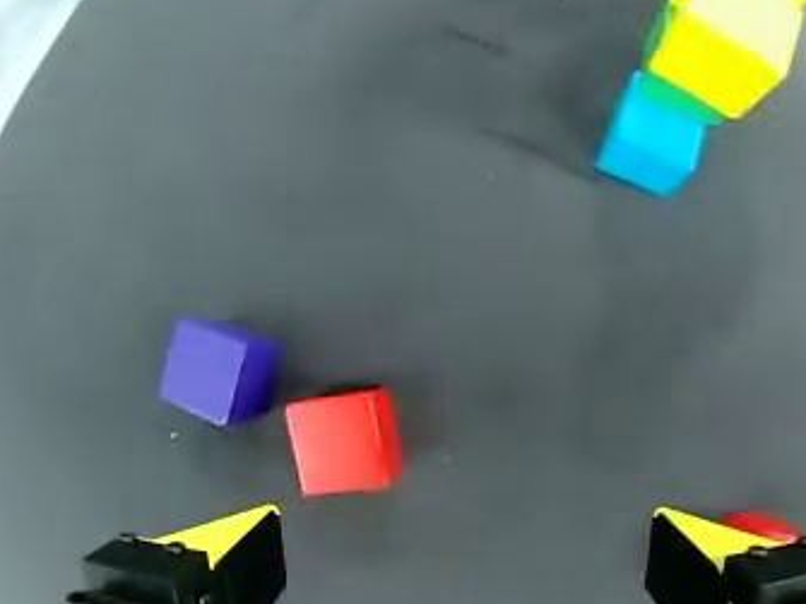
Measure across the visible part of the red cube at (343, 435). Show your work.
True size ≈ 3.2 cm
Opposite edges: (336, 392), (354, 492)
Size in pixels = √((354 - 336)² + (492 - 392)²) = 102 px
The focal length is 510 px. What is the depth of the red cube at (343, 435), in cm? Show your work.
Depth = focal length × true size / size in pixels = 510 × 3.2 / 102 = 16.0 cm
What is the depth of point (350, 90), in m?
0.190
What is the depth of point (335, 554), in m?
0.180
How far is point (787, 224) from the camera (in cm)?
18.0
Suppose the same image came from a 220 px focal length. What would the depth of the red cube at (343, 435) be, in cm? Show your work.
Depth = focal length × true size / size in pixels = 220 × 3.2 / 102 = 6.9 cm
